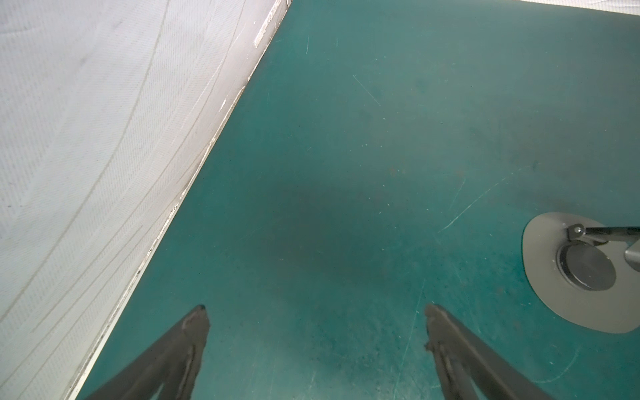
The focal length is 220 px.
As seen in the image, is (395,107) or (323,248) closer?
(323,248)

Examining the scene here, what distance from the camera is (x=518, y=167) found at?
0.214m

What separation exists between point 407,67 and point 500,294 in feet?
0.786

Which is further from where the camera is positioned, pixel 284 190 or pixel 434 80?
pixel 434 80

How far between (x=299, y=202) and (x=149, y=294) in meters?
0.154

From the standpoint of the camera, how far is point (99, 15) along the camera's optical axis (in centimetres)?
15.6

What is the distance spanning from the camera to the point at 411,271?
0.620 ft

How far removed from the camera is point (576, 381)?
0.506 feet

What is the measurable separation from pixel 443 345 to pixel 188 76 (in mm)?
297

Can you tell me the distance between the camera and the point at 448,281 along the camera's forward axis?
0.184 m

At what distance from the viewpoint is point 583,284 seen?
170mm

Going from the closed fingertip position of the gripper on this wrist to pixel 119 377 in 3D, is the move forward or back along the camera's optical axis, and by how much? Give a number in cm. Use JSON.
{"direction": "back", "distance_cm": 3.4}

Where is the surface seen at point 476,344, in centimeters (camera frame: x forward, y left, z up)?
(7.1, -5.0, -4.4)

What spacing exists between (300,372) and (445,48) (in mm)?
358

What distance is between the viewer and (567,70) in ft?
0.818

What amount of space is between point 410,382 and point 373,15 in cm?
38.8

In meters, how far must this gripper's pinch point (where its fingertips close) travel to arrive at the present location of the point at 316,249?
0.108

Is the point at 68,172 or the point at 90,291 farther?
the point at 90,291

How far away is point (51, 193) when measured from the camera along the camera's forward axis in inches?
6.25

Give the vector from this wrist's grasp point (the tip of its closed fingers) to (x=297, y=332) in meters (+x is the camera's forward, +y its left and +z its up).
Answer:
(0.086, 0.015, -0.052)

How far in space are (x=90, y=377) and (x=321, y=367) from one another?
0.614 ft

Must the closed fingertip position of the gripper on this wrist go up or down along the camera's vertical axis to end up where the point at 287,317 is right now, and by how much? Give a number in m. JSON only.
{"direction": "down", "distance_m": 0.043}

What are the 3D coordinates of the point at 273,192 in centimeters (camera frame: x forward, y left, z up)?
(22.6, 4.4, 0.2)

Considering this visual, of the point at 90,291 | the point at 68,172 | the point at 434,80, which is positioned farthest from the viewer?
the point at 434,80

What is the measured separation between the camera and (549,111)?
0.764ft

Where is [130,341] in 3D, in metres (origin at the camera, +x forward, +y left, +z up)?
(0.187, 0.156, -0.115)

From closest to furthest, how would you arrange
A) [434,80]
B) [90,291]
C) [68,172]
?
[68,172] < [90,291] < [434,80]
